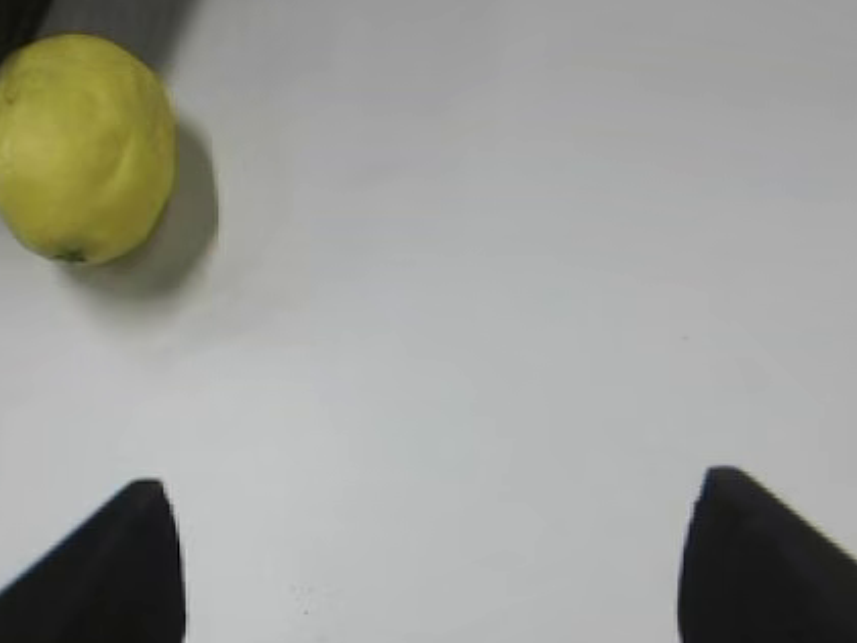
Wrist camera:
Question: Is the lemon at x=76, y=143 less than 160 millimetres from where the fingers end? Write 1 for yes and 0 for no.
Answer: 0

